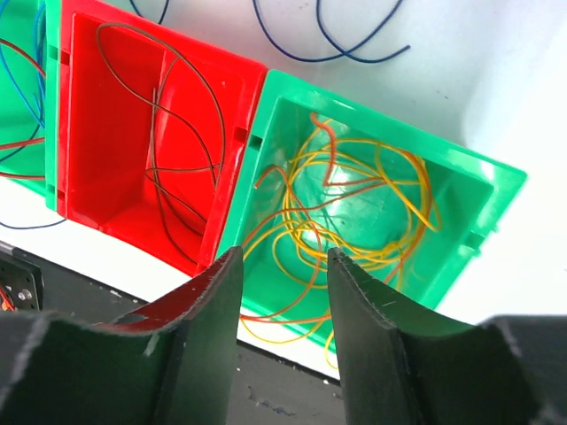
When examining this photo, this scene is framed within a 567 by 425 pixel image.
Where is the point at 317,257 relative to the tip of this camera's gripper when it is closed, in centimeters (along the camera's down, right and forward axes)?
(1.6, 2.4, 11.7)

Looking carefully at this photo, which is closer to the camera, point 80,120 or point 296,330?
point 80,120

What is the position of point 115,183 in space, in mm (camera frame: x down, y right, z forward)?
(-24, -134, 269)

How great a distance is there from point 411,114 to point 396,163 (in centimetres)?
3.2

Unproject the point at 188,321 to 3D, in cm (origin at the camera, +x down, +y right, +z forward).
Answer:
(2.2, -2.1, 7.2)

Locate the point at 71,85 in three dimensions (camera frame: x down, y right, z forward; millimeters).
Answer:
(-75, -125, 198)

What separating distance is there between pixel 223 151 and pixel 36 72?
22.6cm

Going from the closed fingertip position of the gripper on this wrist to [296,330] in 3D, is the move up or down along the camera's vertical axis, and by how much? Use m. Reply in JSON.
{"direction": "down", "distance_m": 0.068}

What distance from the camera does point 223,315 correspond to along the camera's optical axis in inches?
4.11

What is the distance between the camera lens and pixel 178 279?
336mm

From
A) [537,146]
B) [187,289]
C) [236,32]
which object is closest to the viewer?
[187,289]

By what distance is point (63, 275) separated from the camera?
0.390 metres

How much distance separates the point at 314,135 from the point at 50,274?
1.173 ft

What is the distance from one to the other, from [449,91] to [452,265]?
0.110 meters

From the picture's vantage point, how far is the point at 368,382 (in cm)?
7.5

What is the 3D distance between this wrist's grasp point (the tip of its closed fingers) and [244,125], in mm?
68

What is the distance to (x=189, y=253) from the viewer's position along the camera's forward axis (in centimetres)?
27.5

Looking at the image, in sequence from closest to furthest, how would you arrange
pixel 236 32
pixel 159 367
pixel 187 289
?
pixel 159 367 → pixel 187 289 → pixel 236 32

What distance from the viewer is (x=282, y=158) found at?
20.9 centimetres

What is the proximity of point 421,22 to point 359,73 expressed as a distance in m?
0.044

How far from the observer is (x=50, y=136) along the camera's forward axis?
0.217 metres

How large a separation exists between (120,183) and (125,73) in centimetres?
8.7

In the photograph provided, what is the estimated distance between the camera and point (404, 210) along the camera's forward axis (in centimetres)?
23.7

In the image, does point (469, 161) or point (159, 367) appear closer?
point (159, 367)

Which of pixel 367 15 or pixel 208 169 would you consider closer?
pixel 367 15

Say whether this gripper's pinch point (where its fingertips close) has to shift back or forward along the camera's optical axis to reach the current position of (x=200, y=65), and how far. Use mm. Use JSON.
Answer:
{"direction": "forward", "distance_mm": 21}

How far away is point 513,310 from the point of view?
0.789 feet
